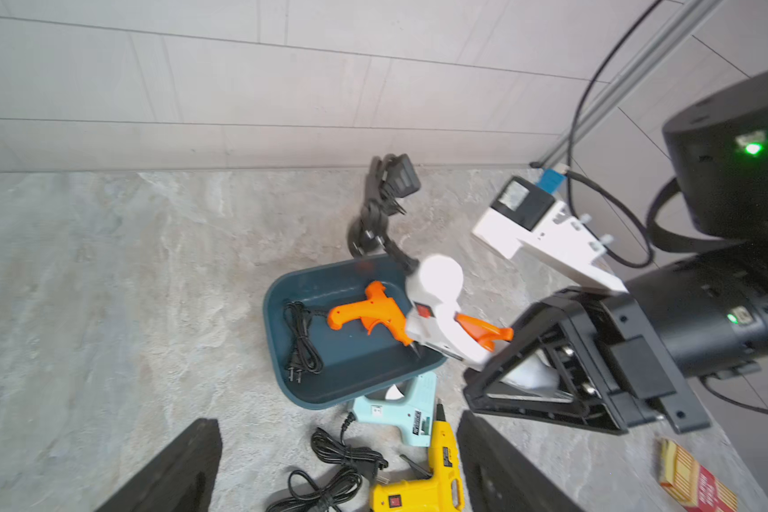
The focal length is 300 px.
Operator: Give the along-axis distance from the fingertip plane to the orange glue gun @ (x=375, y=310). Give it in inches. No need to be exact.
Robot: roughly 12 in
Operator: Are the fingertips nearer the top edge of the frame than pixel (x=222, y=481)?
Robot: yes
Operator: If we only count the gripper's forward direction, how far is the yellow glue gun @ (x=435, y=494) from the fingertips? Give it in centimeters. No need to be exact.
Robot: roughly 13 cm
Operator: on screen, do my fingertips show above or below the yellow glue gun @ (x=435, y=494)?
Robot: above
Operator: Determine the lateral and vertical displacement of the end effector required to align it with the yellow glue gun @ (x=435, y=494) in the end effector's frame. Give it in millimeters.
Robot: right 110 mm, down 299 mm
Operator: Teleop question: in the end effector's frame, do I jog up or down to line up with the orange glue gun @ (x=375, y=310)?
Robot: down
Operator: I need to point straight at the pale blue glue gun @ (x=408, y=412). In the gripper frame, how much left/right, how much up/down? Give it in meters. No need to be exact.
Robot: right 0.09 m, down 0.25 m
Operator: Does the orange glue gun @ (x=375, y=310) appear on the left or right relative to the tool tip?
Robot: right
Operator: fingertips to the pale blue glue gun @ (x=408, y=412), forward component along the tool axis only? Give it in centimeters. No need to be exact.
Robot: roughly 20 cm
